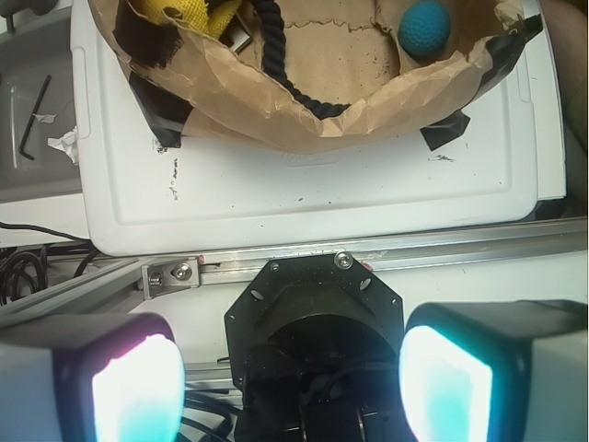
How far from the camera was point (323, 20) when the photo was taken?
22.7 centimetres

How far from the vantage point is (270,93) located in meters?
0.127

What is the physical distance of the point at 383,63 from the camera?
229 millimetres

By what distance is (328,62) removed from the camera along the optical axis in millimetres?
230

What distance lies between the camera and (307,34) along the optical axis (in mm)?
229

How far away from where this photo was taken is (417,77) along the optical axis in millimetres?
127
